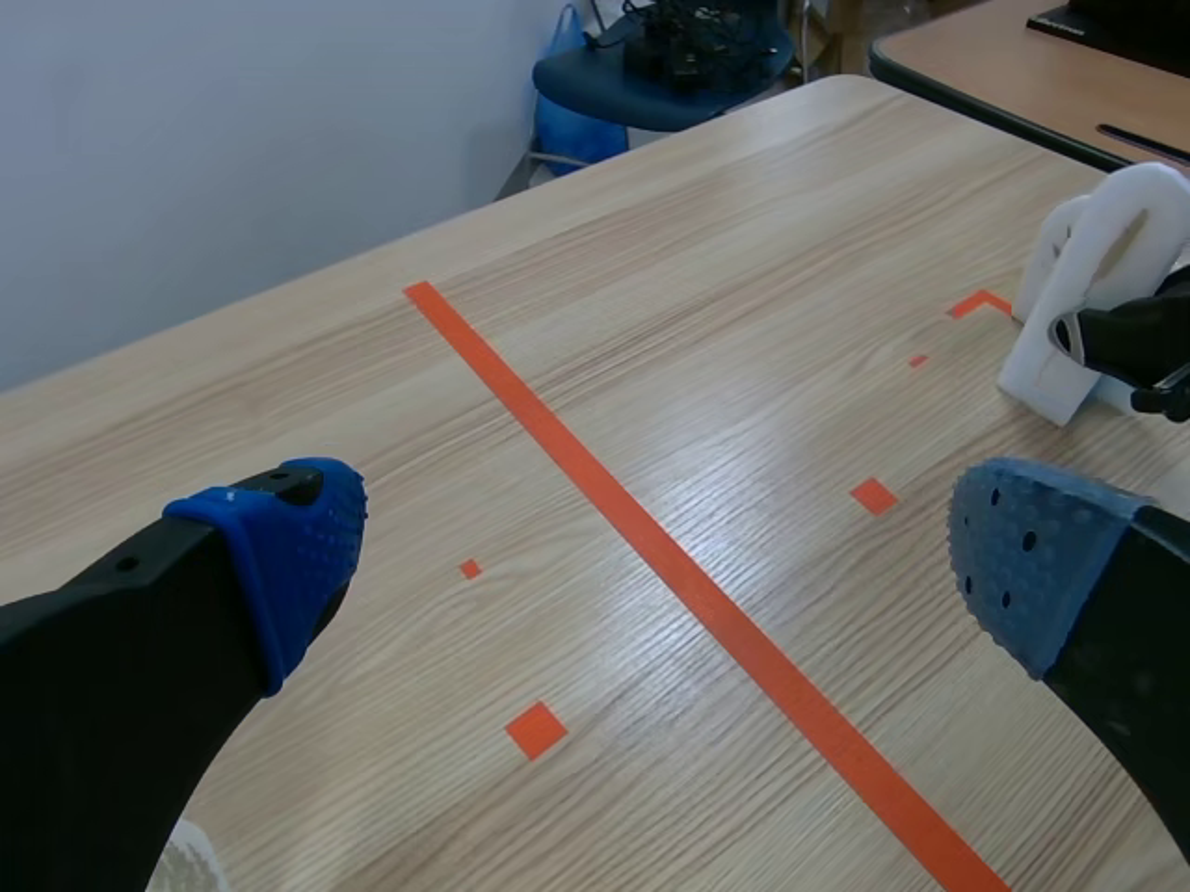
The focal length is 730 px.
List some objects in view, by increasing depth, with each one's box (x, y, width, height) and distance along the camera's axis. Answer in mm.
1. white plastic stand: [998, 164, 192, 262], 363 mm
2. black cable bundle: [588, 0, 184, 91], 1467 mm
3. dark blue chair: [534, 0, 260, 132], 1477 mm
4. blue plastic bag: [536, 4, 92, 173], 1871 mm

